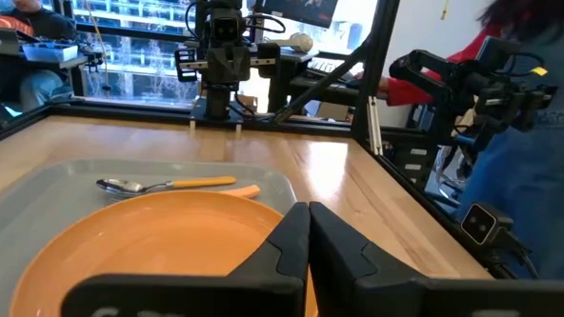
- how far behind the spot at pixel 10,244, depth-wise, is the spot at pixel 172,92? Measure in millimetres. Format: JSON
- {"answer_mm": 3007}
- Please give distance of the spot at pixel 10,244 from the spot at pixel 95,109. Measure in millimetres. Format: JSON
- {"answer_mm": 476}
- What depth does the camera see the spot at pixel 95,109 at? Measure in millimetres. Format: JSON
- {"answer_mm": 711}
- From where this photo was taken, how far away is the spot at pixel 78,77? Measure in millimetres. Format: JSON
- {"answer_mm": 1973}
- Of the spot at pixel 190,142 and the spot at pixel 29,273, which has the smaller depth? Format: JSON
- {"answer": "spot at pixel 29,273"}
